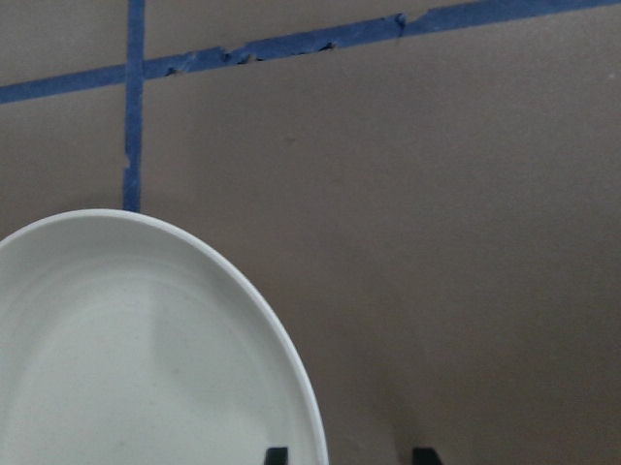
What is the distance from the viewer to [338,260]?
0.595 feet

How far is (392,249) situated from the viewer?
0.176 m

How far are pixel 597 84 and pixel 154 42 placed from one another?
189 millimetres

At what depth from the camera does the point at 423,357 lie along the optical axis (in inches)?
6.66

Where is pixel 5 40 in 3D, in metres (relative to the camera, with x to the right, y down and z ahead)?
(-0.166, -0.104, 0.242)

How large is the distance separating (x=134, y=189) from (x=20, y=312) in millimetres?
79

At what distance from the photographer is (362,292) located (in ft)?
0.583

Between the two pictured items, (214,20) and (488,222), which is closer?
(488,222)

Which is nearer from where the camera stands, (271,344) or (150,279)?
(271,344)

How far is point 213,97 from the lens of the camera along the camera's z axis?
20.3cm

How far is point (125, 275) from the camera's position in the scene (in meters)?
0.202

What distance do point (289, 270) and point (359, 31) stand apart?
10.4 centimetres

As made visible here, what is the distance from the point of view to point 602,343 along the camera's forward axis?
153 millimetres

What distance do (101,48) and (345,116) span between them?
132 millimetres

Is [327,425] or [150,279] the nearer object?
[327,425]

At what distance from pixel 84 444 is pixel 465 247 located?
18.7 centimetres

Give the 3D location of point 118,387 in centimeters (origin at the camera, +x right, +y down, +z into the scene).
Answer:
(-8.6, 7.0, 20.1)

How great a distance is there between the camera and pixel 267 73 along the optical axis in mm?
196

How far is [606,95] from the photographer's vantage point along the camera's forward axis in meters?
0.159

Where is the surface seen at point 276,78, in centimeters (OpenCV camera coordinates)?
(-1.5, -6.6, 19.5)

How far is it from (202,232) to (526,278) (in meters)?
0.133
